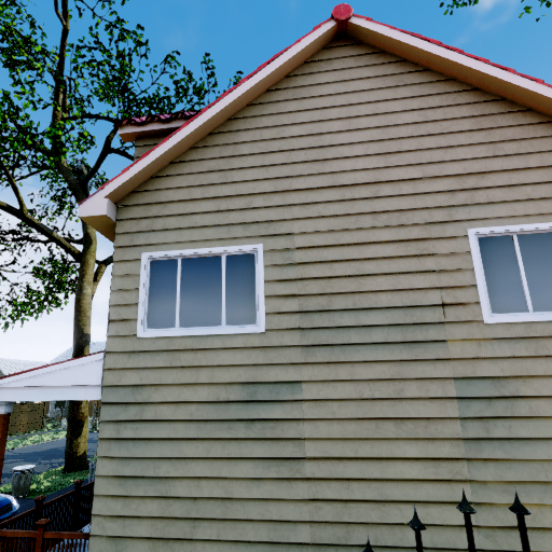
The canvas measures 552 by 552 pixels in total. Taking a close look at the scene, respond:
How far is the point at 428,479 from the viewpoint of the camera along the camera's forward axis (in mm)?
4304

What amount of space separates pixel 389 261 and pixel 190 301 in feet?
10.1

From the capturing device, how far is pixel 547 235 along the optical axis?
5.22m

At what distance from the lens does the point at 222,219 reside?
5.66 m

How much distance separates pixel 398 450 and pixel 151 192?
5.47m

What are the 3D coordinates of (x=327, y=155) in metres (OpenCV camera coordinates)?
(0.81, -1.94, 5.84)

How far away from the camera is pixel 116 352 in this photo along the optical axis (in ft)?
16.8

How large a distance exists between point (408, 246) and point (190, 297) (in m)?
3.39

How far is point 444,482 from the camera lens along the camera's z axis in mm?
4294

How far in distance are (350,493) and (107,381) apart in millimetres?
3786

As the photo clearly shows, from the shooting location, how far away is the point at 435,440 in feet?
14.6

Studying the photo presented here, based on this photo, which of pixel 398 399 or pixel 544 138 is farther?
pixel 544 138

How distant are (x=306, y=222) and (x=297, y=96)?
238 cm

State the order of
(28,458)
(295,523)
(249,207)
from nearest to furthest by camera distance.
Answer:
(295,523), (249,207), (28,458)

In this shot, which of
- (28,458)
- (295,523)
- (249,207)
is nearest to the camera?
(295,523)

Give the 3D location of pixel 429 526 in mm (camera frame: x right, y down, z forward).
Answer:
(1883, 3091, 4153)

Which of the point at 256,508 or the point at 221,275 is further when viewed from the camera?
the point at 221,275

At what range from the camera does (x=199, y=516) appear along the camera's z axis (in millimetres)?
4333

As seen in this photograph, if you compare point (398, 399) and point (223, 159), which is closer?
point (398, 399)

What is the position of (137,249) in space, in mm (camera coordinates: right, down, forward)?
(-2306, -429, 5630)

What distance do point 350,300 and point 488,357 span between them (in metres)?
1.93

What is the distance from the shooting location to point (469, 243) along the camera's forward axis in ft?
17.1

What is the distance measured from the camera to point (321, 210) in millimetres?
5565
